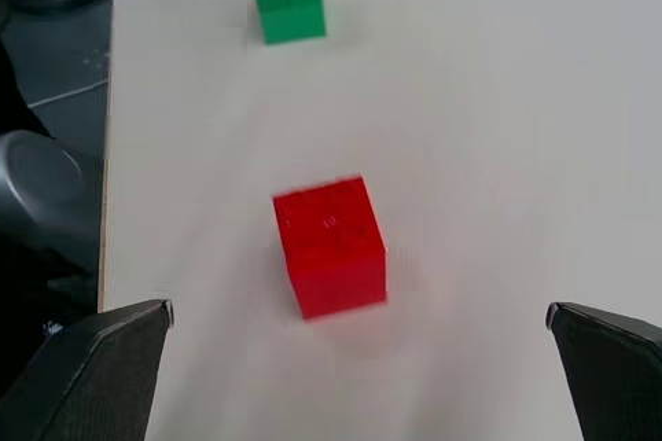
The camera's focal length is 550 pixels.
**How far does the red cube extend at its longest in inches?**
1.7

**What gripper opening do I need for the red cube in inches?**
1.2

